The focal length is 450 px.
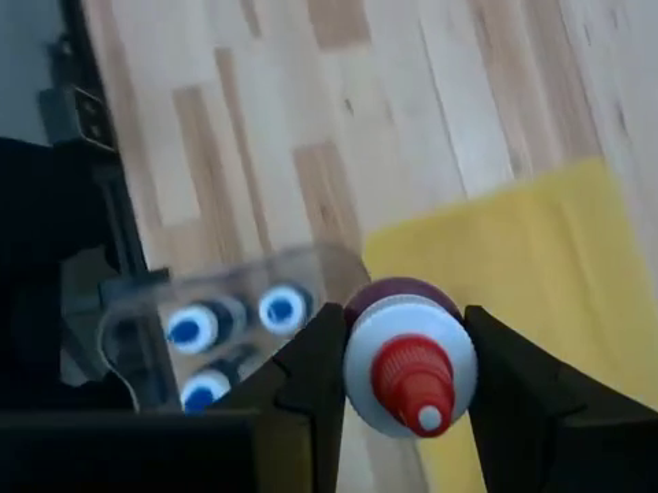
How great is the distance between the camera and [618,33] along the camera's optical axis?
0.365 m

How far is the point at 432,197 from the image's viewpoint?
369 mm

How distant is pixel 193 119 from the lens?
38.5cm

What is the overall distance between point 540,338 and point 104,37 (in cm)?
44.9

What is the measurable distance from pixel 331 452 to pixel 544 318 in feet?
1.104

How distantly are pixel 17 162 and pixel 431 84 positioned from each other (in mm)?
551

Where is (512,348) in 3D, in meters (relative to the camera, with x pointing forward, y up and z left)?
(0.078, -0.019, -0.033)

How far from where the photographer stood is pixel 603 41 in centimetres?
36.5

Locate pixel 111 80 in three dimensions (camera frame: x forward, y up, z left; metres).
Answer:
(0.392, 0.142, 0.184)

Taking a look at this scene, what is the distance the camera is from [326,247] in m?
0.373

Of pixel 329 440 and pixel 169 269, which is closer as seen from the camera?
pixel 329 440

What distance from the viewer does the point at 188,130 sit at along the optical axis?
38.5 cm

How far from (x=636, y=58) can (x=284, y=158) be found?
314 mm

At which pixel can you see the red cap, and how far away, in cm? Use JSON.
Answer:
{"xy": [416, 399], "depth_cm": 7.0}

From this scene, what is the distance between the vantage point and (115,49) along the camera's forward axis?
1.289 feet

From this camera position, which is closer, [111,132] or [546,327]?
[546,327]

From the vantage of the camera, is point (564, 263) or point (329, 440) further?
point (564, 263)

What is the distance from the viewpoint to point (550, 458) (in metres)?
0.058
